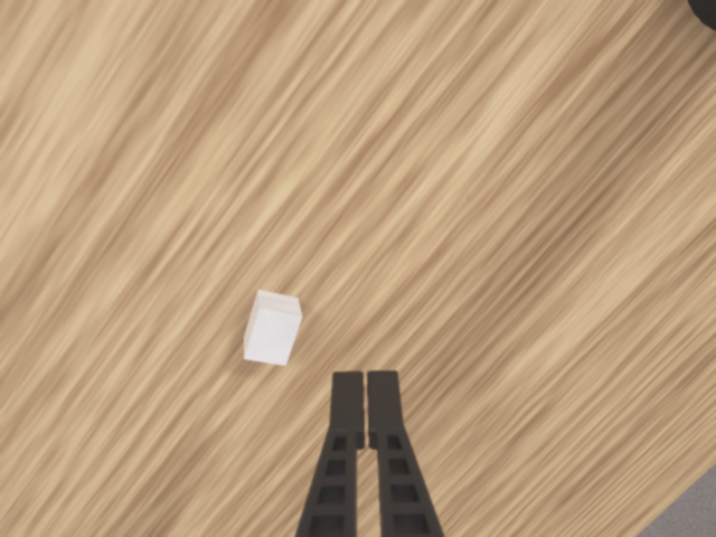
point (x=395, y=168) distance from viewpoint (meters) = 0.241
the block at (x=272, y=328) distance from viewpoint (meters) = 0.235
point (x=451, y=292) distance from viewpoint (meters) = 0.277
